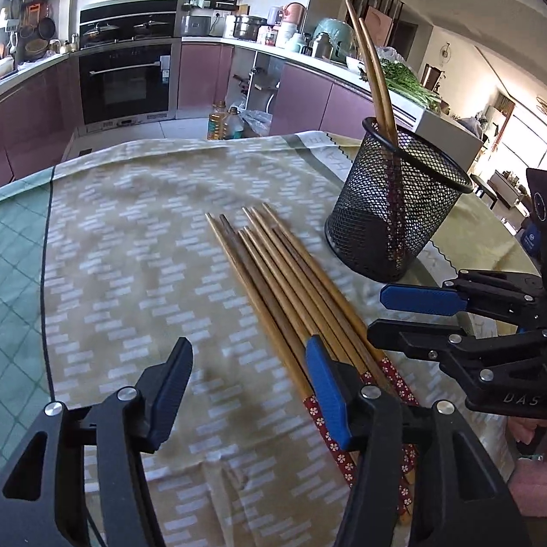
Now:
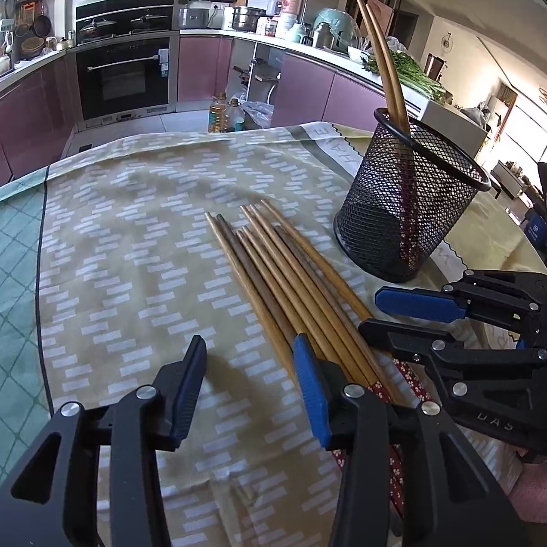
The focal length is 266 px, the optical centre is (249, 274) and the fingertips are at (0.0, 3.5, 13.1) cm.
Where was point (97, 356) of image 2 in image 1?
[99, 343]
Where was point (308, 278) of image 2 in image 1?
[304, 275]
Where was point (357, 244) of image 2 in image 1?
[346, 245]
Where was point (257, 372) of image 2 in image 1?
[249, 361]
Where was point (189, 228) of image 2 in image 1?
[188, 228]
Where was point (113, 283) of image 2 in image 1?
[116, 277]
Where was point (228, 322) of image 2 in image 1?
[223, 314]
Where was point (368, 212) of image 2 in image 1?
[357, 215]
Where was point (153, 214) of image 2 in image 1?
[154, 214]
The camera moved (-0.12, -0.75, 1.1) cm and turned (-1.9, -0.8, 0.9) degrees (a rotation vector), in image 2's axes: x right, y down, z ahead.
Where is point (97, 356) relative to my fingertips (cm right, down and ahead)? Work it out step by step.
Same point in image 1: (99, 343)
Lens distortion: too large to triangulate
Estimated depth ≈ 11.6 cm
Right of the camera ≈ -7.8 cm
Down from the camera ≈ 4.2 cm
From the fingertips = (right, down, depth) - fingertips = (-7.8, 4.2, 11.6) - (0.0, 3.5, 13.1) = (-7.8, 0.7, -1.5) cm
Between the fingers? no
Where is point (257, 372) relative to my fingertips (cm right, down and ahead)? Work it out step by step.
Same point in image 1: (249, 361)
Lens distortion: too large to triangulate
Estimated depth ≈ 12.6 cm
Right of the camera ≈ 0.4 cm
Down from the camera ≈ 4.9 cm
From the fingertips = (right, down, depth) - fingertips = (0.4, 4.9, 12.6) - (0.0, 3.5, 13.1) = (0.4, 1.4, -0.5) cm
Between the fingers? maybe
